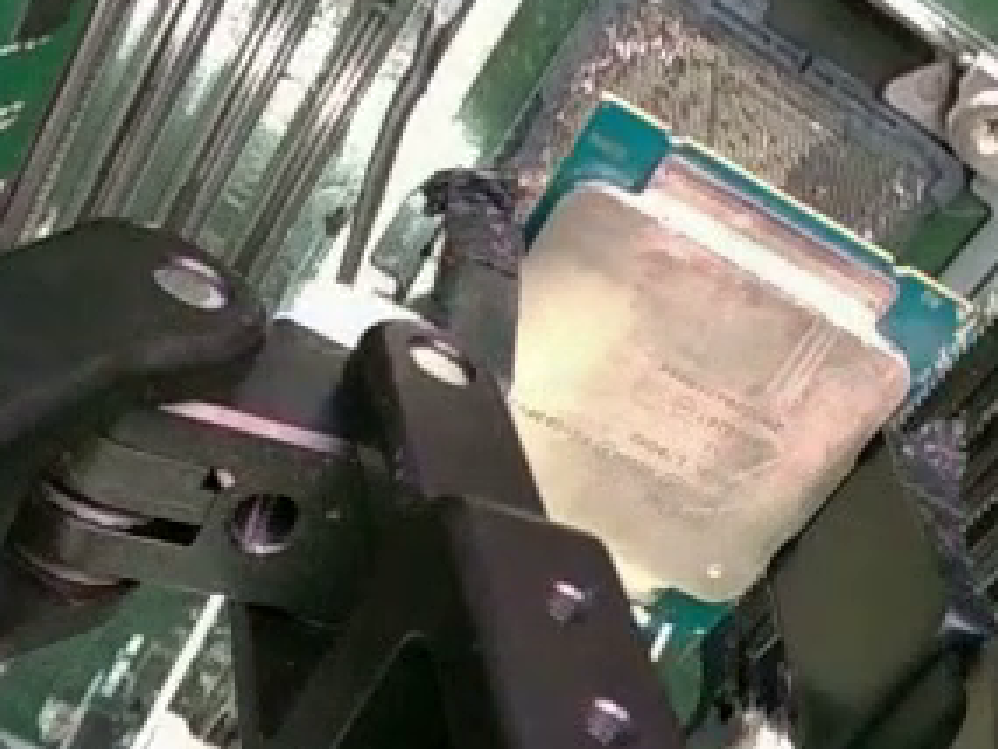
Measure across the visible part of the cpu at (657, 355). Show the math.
Real size ≈ 4.2 cm
Opposite edges: (520, 270), (845, 471)
Size in the image = √((845 - 520)² + (471 - 270)²) = 382 px
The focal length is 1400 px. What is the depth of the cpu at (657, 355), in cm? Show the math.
Distance from the camera = focal length × real size / size in the image = 1400 × 4.2 / 382 = 15.4 cm
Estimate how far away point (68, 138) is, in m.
0.177
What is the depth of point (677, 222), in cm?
13.6
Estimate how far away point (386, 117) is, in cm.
17.6
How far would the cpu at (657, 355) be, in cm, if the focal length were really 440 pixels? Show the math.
Distance from the camera = focal length × real size / size in the image = 440 × 4.2 / 382 = 4.8 cm
